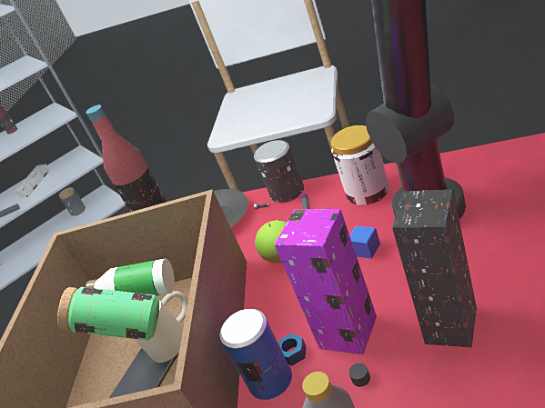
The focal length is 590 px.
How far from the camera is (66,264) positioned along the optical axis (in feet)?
3.484

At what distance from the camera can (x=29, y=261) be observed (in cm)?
265.0

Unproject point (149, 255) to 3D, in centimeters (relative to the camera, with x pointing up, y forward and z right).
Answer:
(-9.3, 108.2, -22.1)

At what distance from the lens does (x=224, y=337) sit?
793 millimetres

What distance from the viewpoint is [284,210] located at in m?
1.190

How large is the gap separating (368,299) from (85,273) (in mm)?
541

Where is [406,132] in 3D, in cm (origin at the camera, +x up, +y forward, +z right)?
(10.8, 88.3, 20.1)

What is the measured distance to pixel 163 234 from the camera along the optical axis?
3.455ft

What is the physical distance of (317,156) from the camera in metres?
2.575

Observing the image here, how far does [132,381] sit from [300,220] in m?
0.393

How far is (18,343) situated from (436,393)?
0.595 meters

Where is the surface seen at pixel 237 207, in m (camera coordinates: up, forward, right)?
(-0.007, 1.235, -0.071)

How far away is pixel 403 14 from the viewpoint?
0.771m

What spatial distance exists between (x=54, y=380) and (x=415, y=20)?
76.1 centimetres

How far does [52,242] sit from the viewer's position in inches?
41.02

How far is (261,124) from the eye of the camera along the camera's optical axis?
1.956 meters

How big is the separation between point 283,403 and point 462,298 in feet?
0.937
